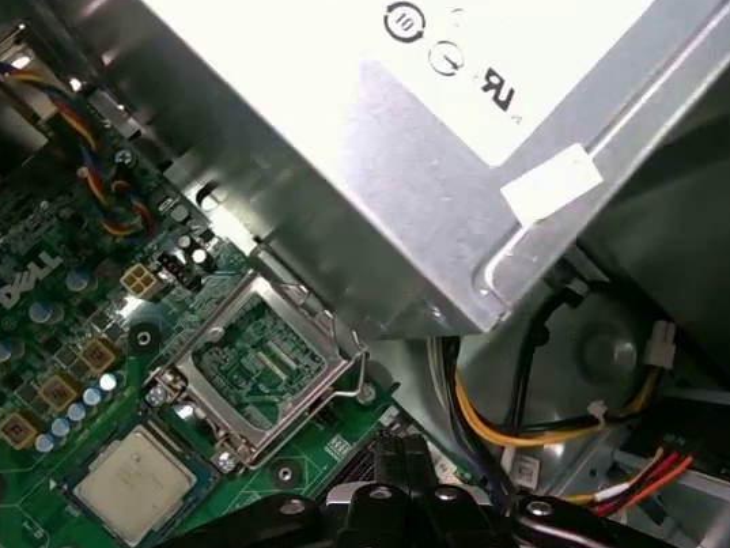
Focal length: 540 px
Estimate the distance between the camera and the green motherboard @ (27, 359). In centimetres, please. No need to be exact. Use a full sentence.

In this image, the depth of the green motherboard @ (27, 359) is roughly 20 centimeters.

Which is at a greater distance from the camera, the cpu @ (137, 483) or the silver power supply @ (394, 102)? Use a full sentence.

Checking the cpu @ (137, 483) against the silver power supply @ (394, 102), the farther from the camera turns out to be the cpu.

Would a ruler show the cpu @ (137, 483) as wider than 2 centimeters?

yes

